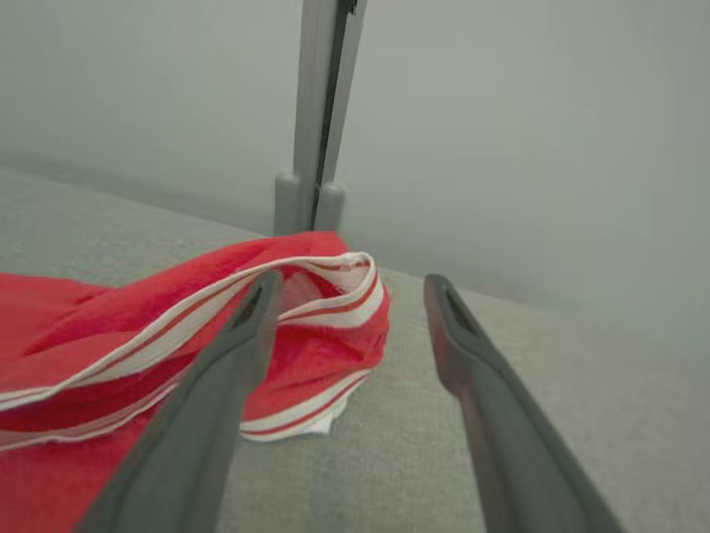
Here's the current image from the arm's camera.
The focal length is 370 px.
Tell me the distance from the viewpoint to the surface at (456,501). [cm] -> roughly 20.4 centimetres
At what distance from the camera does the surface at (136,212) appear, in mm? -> roughly 330 millimetres
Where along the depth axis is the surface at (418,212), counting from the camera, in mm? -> roughly 552 millimetres
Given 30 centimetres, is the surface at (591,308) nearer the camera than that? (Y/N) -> N
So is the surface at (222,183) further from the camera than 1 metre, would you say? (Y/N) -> N
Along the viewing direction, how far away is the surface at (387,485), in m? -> roughly 0.203 metres
